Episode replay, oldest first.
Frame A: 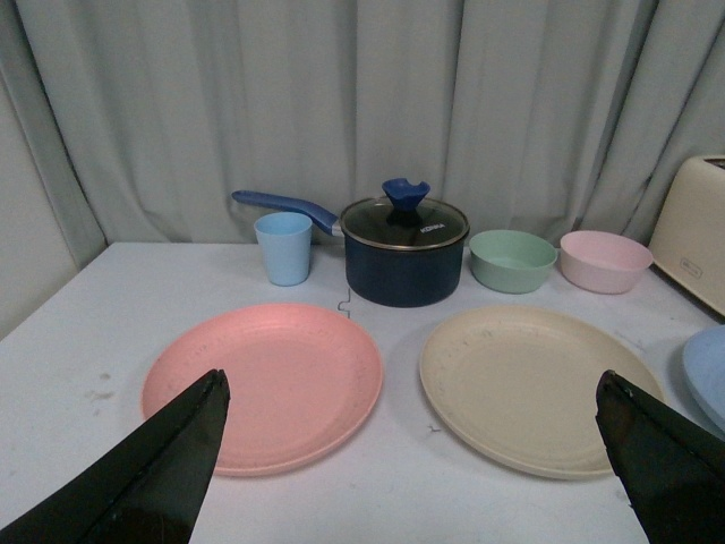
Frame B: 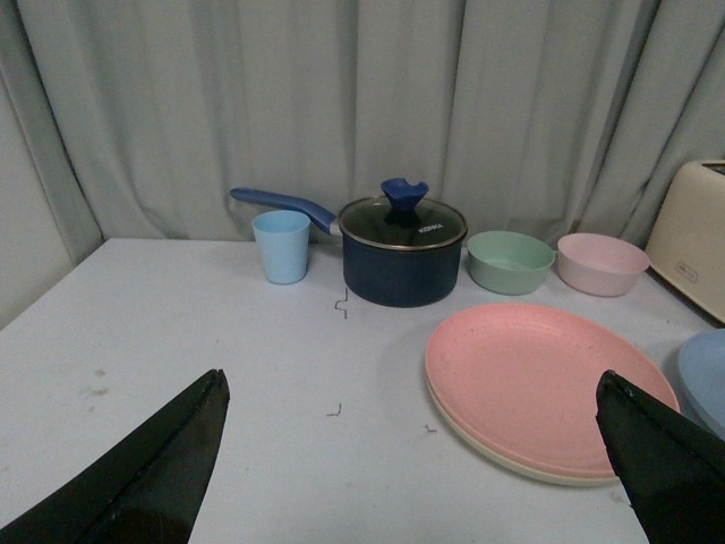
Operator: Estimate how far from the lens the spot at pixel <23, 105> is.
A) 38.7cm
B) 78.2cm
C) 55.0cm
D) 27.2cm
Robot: C
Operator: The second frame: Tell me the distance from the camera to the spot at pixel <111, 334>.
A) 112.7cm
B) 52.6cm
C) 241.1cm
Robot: B
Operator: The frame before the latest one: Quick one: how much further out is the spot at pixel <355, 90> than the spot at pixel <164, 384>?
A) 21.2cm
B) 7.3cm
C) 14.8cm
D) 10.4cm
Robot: C
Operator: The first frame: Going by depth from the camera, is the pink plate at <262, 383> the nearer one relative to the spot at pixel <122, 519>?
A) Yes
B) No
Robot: B
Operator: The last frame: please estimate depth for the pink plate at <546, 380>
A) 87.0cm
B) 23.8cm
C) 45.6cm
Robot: C
